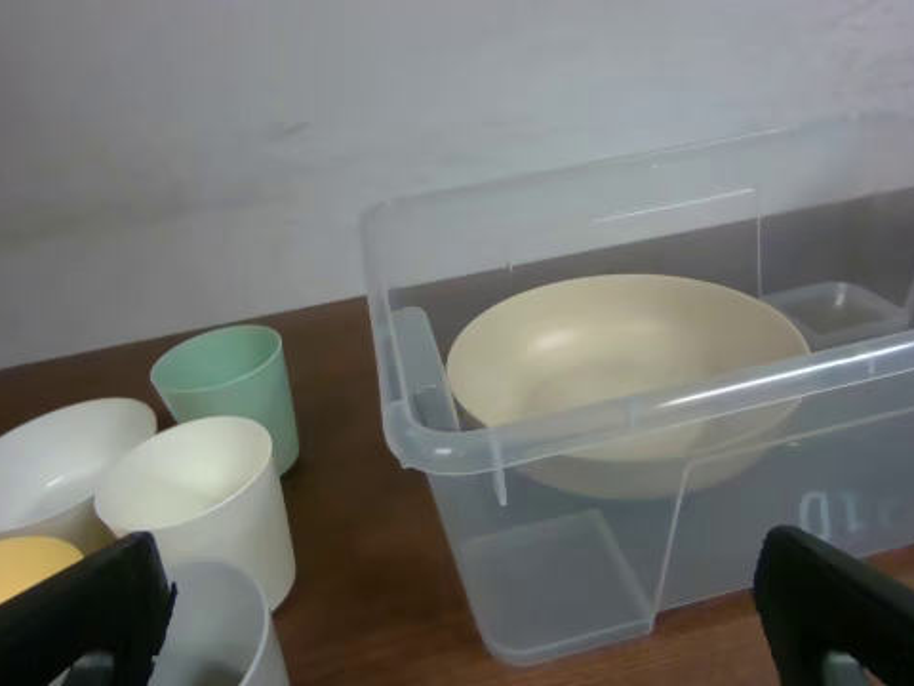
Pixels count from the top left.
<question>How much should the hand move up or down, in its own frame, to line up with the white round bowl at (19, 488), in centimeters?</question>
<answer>Move the gripper 18.7cm down.</answer>
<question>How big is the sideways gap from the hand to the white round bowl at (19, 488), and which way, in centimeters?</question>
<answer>Best guess: 29.2cm to the left.</answer>
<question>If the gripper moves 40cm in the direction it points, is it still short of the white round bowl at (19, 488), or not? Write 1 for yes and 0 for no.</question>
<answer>0</answer>
